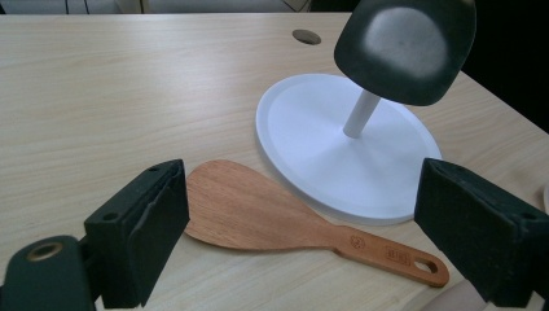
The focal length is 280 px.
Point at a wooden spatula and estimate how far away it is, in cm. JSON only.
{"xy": [249, 215], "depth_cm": 21.6}
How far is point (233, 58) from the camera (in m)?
0.362
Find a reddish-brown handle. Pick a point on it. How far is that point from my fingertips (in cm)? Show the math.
Where the fingertips would meet: pixel (300, 171), depth ≈ 11.2 cm
Reddish-brown handle: pixel (360, 246), depth ≈ 21.5 cm
Ahead = object depth - fingertip depth = 21.5 - 11.2 = 10.3 cm
Right of the fingertips ≈ 5.6 cm
Down from the fingertips ≈ 6.4 cm
Distance = √(ahead² + right² + down²) = √(10.3² + 5.6² + 6.4²) = 13.4 cm
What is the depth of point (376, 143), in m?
0.295
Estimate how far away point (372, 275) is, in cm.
21.1
